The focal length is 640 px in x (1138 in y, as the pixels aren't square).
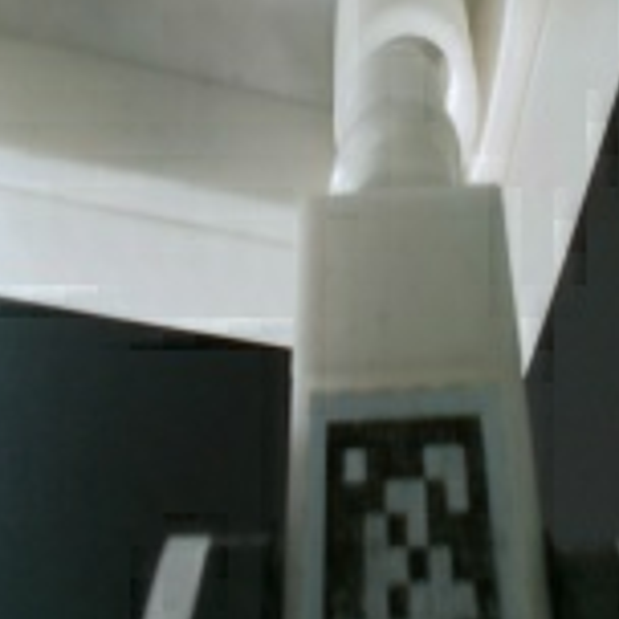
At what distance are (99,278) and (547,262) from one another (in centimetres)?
11.5

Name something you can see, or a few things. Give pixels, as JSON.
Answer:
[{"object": "leg", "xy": [401, 368]}]

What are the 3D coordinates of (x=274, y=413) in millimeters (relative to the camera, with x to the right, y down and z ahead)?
(-12, 20, 230)

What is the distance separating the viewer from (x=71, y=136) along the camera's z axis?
15.7 cm

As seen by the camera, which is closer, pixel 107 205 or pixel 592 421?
pixel 107 205

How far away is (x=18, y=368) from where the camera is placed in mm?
222

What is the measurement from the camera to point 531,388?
22.2cm

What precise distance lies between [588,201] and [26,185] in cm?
15.4

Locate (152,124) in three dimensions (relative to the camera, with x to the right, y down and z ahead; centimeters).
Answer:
(-3.9, -2.6, 16.3)

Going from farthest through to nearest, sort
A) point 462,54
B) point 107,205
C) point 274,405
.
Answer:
1. point 274,405
2. point 107,205
3. point 462,54

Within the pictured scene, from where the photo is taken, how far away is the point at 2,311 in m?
0.21

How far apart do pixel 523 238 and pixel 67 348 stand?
146 millimetres

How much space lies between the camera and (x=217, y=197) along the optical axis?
0.16 meters

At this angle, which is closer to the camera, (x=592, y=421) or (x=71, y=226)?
(x=71, y=226)

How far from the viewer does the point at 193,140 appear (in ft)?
0.53

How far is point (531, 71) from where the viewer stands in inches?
5.51

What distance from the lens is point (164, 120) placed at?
16.5 centimetres
